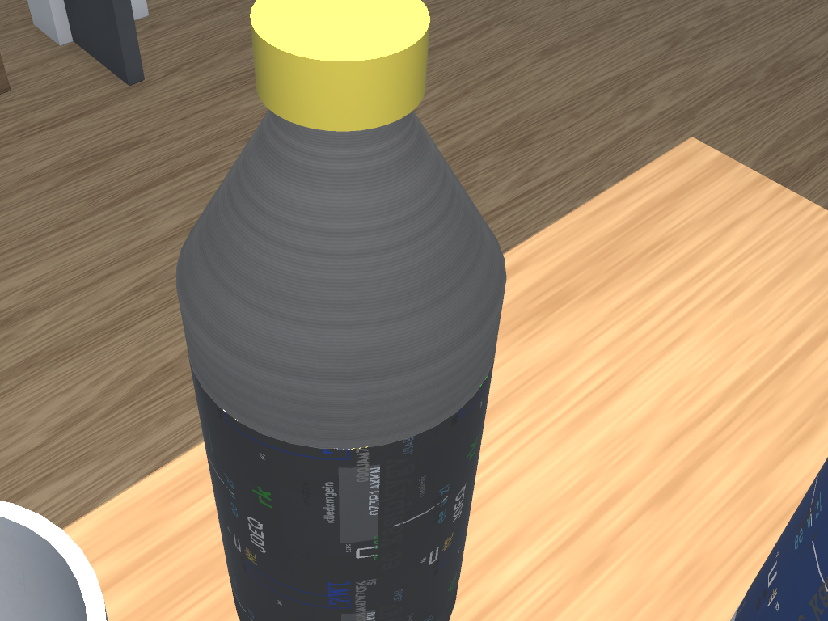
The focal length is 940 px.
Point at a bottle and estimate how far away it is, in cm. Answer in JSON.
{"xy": [341, 327], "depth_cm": 17.0}
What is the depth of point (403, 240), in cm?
16.9
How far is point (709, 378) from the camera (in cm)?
35.2
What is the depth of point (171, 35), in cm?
193.9
